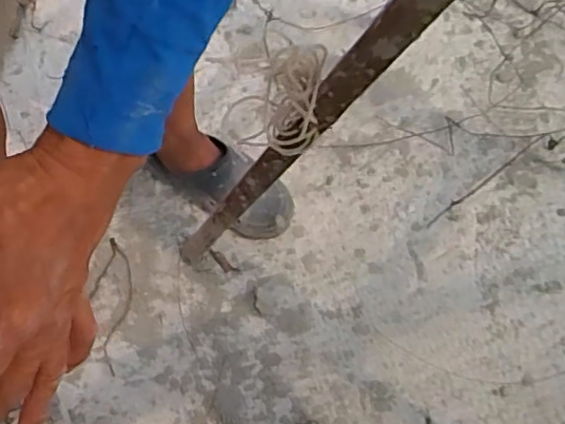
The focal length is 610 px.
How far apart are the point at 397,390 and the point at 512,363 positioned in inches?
6.66

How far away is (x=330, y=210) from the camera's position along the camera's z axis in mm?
1011

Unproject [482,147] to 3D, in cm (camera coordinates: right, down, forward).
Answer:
(31.0, -10.3, 109.8)

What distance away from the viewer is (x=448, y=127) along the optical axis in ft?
3.60

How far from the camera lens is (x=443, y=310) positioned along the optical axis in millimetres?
973

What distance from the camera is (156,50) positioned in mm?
256

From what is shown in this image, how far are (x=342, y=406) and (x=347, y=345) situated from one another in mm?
88

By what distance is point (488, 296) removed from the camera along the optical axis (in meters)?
0.99

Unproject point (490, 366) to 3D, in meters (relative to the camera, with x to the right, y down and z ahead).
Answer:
(0.284, 0.223, 0.948)

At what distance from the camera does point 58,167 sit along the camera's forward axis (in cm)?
26.7

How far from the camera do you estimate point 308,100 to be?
525 mm

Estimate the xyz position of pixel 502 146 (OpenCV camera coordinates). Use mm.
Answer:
(340, -104, 1097)

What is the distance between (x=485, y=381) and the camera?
93.7 centimetres

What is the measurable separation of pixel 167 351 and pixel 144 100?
2.170 feet

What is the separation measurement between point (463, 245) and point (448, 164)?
0.464 feet

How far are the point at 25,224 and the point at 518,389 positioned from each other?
33.14 inches

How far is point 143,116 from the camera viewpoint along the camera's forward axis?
275 millimetres
